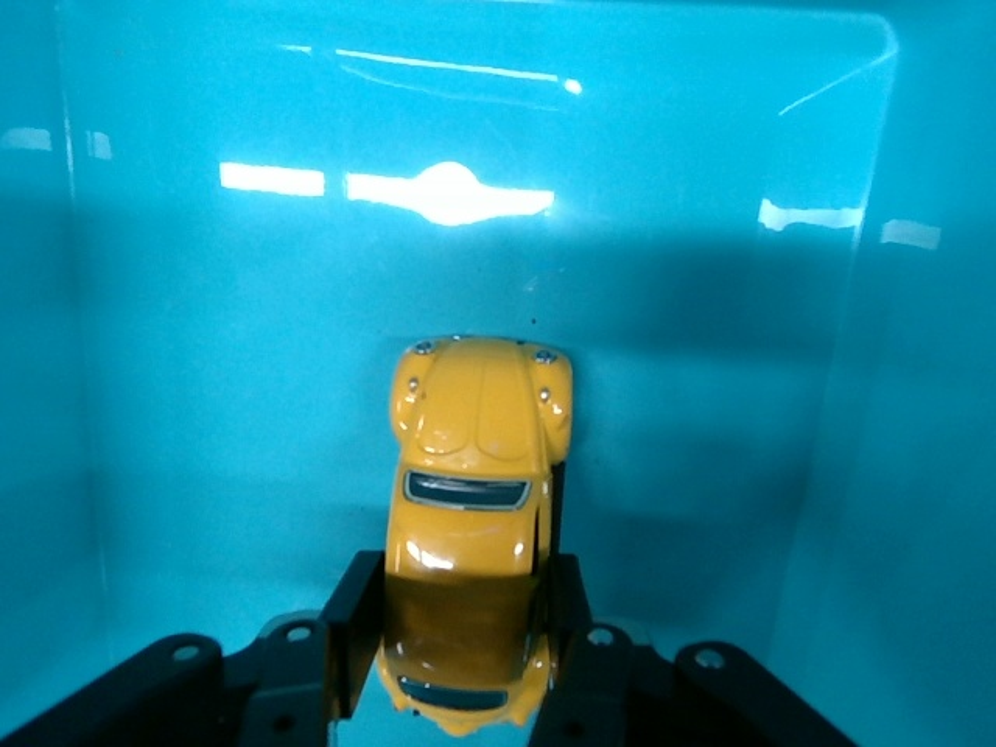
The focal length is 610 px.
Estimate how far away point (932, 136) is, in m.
0.134
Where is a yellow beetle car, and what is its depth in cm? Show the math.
Position in the image: (478, 403)
Edge pixels: (388, 531), (550, 540)
Apparent size = √((550 − 388)² + (540 − 531)²) = 162 px
Real size ≈ 3.9 cm
Depth = focal length × real size ÷ apparent size = 610 × 3.9 ÷ 162 = 14.7 cm
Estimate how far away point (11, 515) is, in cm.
16.4
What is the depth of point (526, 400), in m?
0.148
